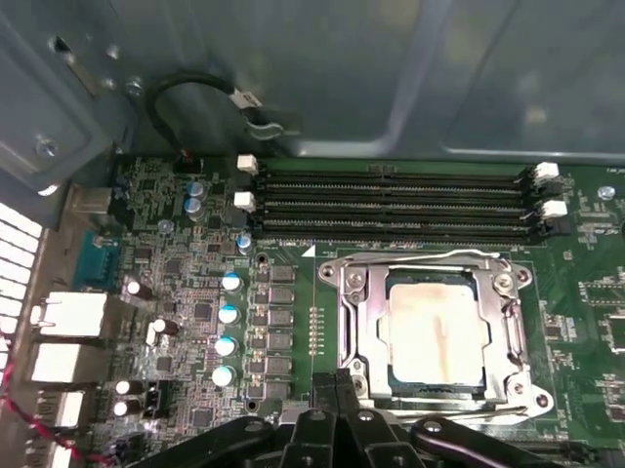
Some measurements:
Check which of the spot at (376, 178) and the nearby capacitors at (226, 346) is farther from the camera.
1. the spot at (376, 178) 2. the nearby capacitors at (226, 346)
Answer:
1
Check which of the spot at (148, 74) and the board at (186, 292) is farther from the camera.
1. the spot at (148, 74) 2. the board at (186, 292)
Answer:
2
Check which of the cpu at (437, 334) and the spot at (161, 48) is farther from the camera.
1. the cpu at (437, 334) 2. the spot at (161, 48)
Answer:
1
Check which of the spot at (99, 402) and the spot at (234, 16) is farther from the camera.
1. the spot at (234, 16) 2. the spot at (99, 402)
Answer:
2
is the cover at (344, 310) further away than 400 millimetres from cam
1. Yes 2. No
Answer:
2
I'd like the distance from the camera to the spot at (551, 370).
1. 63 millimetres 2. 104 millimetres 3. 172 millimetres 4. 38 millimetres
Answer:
3
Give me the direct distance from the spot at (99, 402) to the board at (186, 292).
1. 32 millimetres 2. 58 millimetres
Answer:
2
